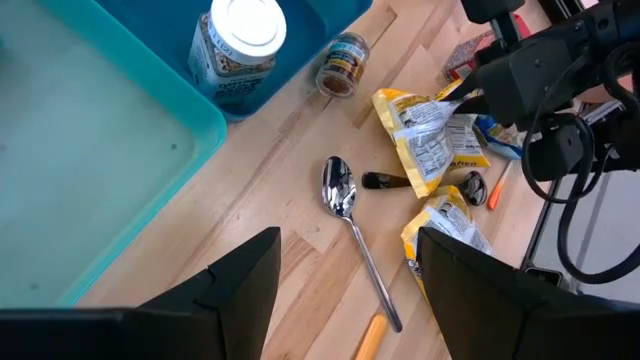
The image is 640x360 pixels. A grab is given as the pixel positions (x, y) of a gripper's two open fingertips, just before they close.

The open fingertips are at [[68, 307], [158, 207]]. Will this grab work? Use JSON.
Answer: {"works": false, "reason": "finger_hits_object"}

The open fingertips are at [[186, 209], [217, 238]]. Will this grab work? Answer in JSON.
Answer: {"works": false, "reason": "misses"}

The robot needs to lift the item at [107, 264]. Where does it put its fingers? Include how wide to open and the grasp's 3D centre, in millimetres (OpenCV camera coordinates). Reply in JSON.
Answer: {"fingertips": [[87, 281], [180, 192]], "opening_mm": 87, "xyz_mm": [-139, 38, 242]}

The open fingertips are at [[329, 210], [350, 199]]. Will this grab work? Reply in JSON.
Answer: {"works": false, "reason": "too_narrow"}

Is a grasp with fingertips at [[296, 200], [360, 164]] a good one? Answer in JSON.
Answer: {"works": true}

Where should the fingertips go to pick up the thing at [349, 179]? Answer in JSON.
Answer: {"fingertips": [[310, 223], [366, 187]]}

